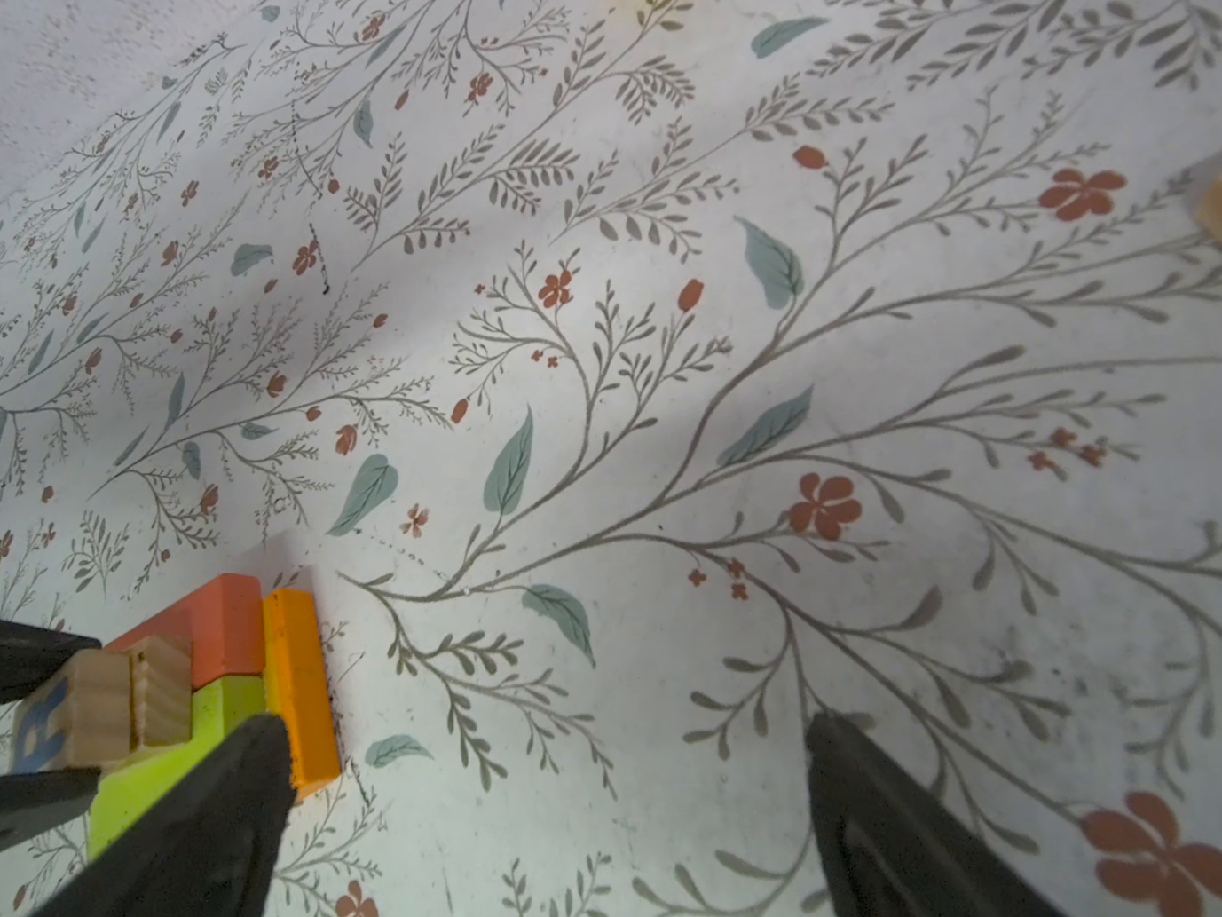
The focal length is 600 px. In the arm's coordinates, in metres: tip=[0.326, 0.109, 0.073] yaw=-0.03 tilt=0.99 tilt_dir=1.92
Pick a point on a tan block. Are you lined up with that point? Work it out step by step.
Tan block: at (73, 717)
Spot straight below the gripper: (668, 734)
Offset right in the image ≈ -0.138 m
Offset up in the image ≈ 0.004 m
Image right, in the arm's axes = (cos(yaw), sin(yaw)) = (cos(-0.03), sin(-0.03)) = (1.000, -0.030)
Image up, in the arm's axes = (-sin(yaw), cos(yaw)) = (0.030, 1.000)
Move = offset right × image right + offset up × image up = -0.138 × (1.000, -0.030) + 0.004 × (0.030, 1.000) = (-0.138, 0.008) m
Target = tip + move = (0.326, 0.109) + (-0.138, 0.008) = (0.188, 0.117) m
Length of the move = √((-0.138)² + 0.008²) = 0.138 m
Lined up (within 0.02 m)? 0.138 ≥ 0.02, so no
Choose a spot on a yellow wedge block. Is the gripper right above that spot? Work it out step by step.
Yellow wedge block: at (232, 699)
Spot straight below the gripper: (668, 734)
Offset right in the image ≈ -0.124 m
Offset up in the image ≈ 0.007 m
Image right, in the arm's axes = (cos(yaw), sin(yaw)) = (cos(-0.03), sin(-0.03)) = (1.000, -0.030)
Image up, in the arm's axes = (-sin(yaw), cos(yaw)) = (0.030, 1.000)
Move = offset right × image right + offset up × image up = -0.124 × (1.000, -0.030) + 0.007 × (0.030, 1.000) = (-0.124, 0.011) m
Target = tip + move = (0.326, 0.109) + (-0.124, 0.011) = (0.202, 0.120) m
Length of the move = √((-0.124)² + 0.011²) = 0.124 m
Lined up (within 0.02 m)? 0.124 ≥ 0.02, so no
